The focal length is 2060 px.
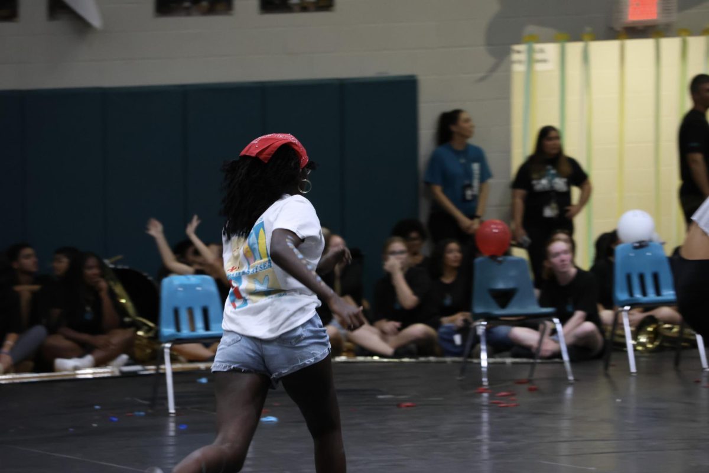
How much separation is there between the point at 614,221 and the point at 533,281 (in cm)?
200

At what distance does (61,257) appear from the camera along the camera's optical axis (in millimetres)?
18400

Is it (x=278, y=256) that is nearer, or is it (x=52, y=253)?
(x=278, y=256)

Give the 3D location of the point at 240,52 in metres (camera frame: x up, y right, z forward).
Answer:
(1.95, -1.21, 21.91)

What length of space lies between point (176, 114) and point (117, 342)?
15.0ft

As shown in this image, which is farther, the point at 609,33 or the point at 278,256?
the point at 609,33

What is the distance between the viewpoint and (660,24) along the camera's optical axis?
21.1m

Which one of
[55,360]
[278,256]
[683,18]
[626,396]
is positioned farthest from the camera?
[683,18]

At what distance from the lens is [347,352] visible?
19.1 m

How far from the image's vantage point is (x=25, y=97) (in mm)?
21748

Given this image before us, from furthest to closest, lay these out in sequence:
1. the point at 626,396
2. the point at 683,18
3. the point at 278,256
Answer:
the point at 683,18 → the point at 626,396 → the point at 278,256

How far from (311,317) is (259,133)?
47.9 feet

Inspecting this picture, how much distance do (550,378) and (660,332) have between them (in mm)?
2817

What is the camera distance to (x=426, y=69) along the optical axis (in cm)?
2161

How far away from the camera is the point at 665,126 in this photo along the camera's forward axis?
21.2 metres

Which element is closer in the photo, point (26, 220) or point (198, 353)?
point (198, 353)

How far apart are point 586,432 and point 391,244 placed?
291 inches

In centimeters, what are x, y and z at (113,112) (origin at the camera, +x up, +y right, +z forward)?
(130, -254, 2175)

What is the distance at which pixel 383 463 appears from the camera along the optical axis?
1035 cm

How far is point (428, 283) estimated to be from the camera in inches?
727

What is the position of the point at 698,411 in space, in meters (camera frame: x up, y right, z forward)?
(-1.09, 2.14, 12.87)

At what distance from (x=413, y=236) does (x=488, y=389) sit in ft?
17.5

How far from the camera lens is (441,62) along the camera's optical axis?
70.8 feet
